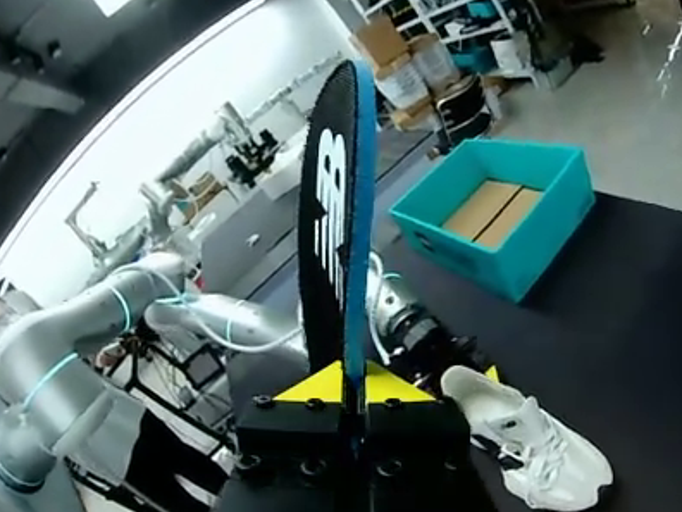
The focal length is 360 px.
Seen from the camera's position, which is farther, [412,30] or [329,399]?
[412,30]

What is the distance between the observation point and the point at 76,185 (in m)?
3.85

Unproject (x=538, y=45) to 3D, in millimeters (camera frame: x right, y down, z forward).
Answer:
(1706, -1800, 2410)

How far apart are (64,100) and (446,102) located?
4.22m

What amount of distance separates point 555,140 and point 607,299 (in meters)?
2.17

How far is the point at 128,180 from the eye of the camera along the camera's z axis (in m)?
4.09

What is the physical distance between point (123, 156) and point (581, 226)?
4.90m

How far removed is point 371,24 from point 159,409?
386.5 cm

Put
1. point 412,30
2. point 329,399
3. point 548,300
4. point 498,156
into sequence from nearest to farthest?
point 329,399 → point 548,300 → point 498,156 → point 412,30

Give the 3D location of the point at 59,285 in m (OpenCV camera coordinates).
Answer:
(-4.066, 0.506, 4.063)

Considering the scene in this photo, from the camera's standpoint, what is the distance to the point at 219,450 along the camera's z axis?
72.62 inches

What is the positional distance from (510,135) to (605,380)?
2663 mm

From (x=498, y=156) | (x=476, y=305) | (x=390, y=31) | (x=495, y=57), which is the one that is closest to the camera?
(x=476, y=305)

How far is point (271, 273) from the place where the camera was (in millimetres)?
1417

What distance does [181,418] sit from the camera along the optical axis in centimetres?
174.6

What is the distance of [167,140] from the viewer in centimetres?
412.6

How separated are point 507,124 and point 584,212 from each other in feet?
8.25

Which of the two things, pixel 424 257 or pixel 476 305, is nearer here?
pixel 476 305

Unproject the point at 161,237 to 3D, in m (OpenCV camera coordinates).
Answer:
(-0.929, -0.085, 1.706)

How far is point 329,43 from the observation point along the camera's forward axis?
4.38 m

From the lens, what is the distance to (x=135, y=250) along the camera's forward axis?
5.667ft

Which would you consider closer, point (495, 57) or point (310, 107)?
point (495, 57)

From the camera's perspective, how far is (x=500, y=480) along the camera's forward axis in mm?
404
